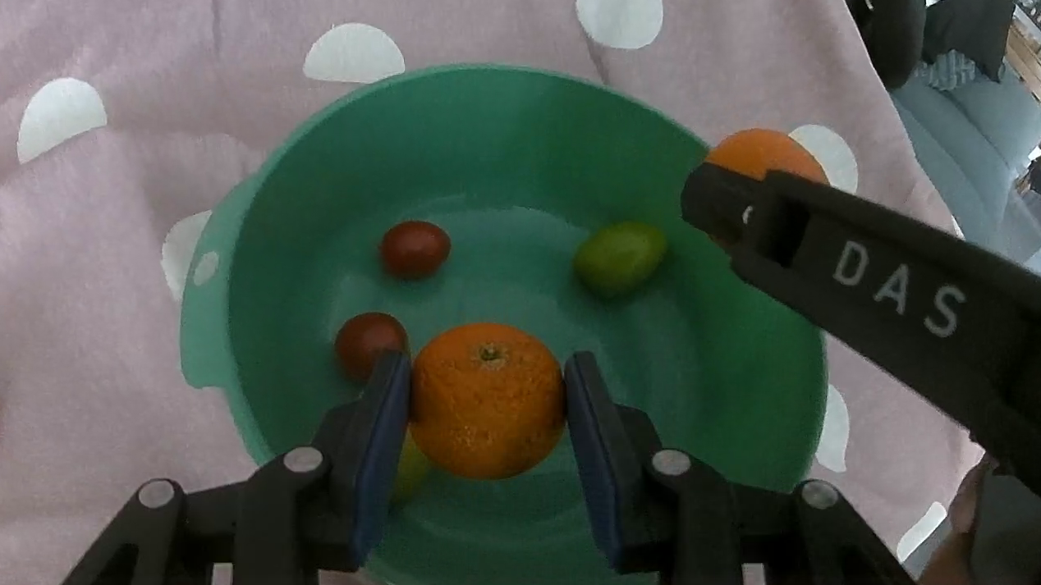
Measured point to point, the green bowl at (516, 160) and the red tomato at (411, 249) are 2.6in apart.
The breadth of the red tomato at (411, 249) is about 1.2in.
